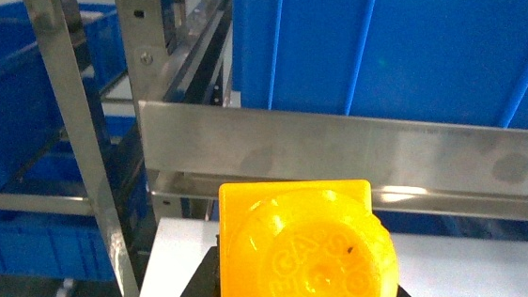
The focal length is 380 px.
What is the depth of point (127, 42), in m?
0.410
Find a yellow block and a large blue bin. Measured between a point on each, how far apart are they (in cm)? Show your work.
Yellow block: at (309, 266), depth ≈ 6.5 cm
Large blue bin: at (0, 114), depth ≈ 53.2 cm
Difference in the image plane ≈ 37.7 cm
Depth difference = 53.2 - 6.5 = 46.7 cm
Straight-line distance = √(difference in the image plane² + depth difference²) = √(37.7² + 46.7²) = 60.0 cm
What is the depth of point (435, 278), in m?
0.421
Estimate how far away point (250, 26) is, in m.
0.293
